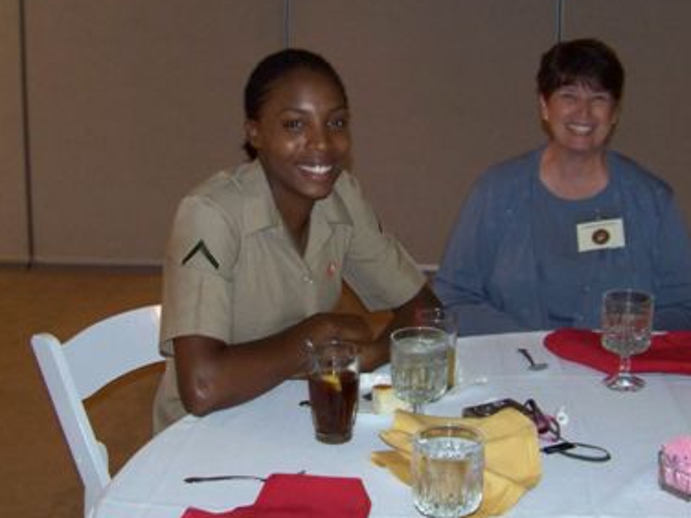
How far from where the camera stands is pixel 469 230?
9.59 ft

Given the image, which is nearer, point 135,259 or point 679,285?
point 679,285

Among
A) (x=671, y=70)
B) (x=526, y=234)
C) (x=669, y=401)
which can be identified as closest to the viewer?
(x=669, y=401)

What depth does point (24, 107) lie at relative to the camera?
622 centimetres

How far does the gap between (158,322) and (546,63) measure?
136 centimetres

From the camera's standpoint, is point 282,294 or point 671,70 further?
point 671,70

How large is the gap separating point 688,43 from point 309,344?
15.0 feet

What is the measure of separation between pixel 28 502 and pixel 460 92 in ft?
11.5

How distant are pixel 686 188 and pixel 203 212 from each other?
439cm

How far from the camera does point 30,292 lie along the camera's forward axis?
19.2 feet

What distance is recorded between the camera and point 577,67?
9.39 feet

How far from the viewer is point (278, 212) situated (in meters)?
2.37

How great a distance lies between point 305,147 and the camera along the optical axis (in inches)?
90.7

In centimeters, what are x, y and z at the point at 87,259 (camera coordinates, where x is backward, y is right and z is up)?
(-635, -151, 0)

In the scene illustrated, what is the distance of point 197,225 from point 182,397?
1.39 ft

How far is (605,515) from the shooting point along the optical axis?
1.46m

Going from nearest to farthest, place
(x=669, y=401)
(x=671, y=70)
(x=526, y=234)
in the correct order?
(x=669, y=401), (x=526, y=234), (x=671, y=70)

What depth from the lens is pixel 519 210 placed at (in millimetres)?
2910

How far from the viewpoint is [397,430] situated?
1690 mm

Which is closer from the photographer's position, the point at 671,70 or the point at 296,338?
the point at 296,338

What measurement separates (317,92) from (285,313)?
0.50m

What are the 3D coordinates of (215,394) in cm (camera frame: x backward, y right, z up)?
(-188, -23, -24)

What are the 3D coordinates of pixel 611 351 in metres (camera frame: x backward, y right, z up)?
(-2.10, 0.53, -0.19)
